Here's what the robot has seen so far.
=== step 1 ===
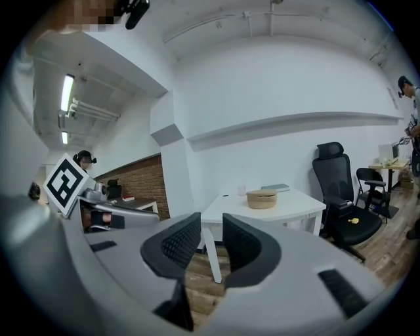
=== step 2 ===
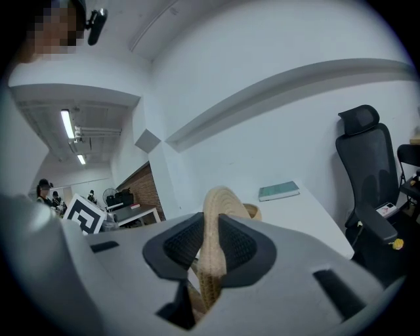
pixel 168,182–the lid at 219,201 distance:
99.8cm.
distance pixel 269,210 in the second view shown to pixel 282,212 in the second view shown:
7.0cm.
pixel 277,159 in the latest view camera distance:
63.5cm.
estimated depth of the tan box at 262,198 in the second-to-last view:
59.0cm.
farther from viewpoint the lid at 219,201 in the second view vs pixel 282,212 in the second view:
Pixel 282,212 in the second view.
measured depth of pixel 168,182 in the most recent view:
99.7cm.
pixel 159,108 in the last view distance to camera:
101.9cm.
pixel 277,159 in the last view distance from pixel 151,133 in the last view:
118.1cm.
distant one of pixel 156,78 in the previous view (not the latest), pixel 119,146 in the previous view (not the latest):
Pixel 119,146 in the previous view (not the latest).
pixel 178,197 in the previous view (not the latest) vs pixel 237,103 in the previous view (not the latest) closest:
Pixel 237,103 in the previous view (not the latest).
